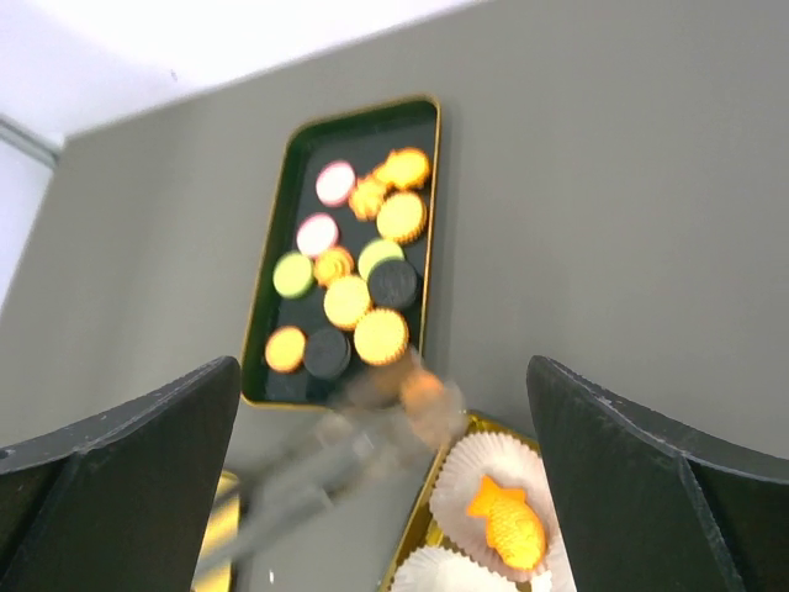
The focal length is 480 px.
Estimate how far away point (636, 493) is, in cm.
8.4
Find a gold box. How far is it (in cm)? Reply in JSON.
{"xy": [432, 493], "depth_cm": 33.2}
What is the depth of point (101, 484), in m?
0.08
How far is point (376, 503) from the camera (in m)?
0.38
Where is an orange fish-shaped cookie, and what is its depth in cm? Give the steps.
Position in the image: (506, 518)
Edges: (482, 481), (536, 566)
Apparent span = sqrt((536 - 482)^2 + (566 - 481)^2) = 101 px
True span ≈ 6.1 cm
Depth = focal length * true span / apparent span = 480 * 6.1 / 101 = 29.0 cm
